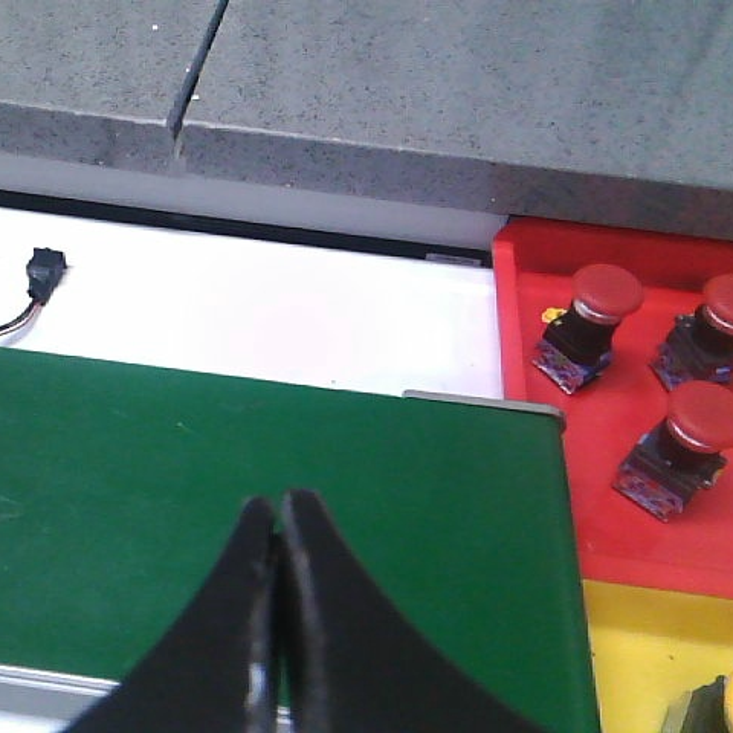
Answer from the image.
- To spot the red tray located at (710, 550) near the end of an edge-to-edge sweep of the photo, should the sweep begin at the left or right edge?
- Left
- Splitting the image down the middle and listing items per half, on which half's list, left or right, does the yellow tray located at (660, 642) appear?
- Right
